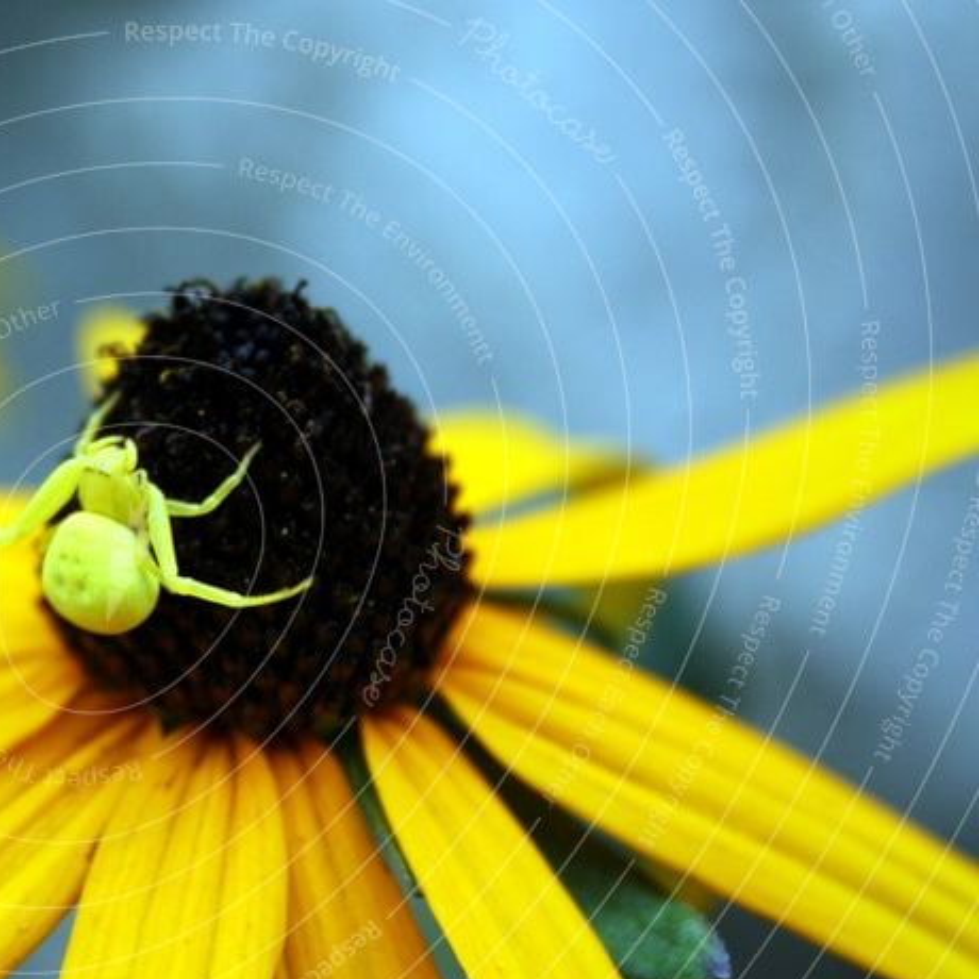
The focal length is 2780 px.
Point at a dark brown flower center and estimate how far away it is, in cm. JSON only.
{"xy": [284, 520], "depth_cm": 10.1}
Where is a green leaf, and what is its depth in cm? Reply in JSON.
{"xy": [633, 909], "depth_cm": 10.0}
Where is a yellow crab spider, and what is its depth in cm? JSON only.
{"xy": [96, 537], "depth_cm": 10.1}
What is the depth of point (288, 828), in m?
0.101
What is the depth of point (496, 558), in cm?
10.8
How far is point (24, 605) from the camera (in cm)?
10.8
